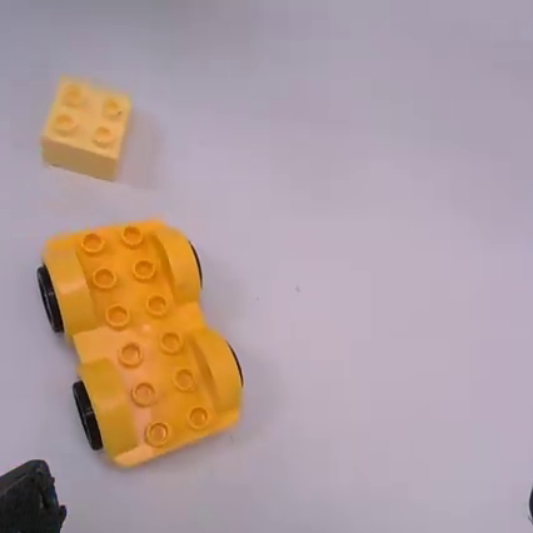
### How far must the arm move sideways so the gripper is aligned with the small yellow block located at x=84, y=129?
Left: 93 mm.

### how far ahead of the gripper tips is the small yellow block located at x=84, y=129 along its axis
157 mm.

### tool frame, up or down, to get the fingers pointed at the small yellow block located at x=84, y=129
Up.

